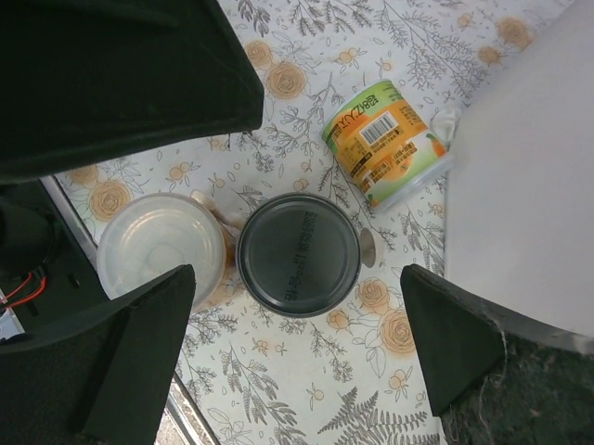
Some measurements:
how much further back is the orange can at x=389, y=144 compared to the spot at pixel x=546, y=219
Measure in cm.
7.6

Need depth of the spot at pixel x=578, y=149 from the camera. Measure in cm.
17.7

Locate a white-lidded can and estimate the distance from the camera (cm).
x=162, y=255, 18.5 centimetres

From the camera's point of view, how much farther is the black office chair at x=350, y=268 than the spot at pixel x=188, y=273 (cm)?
no black office chair in view

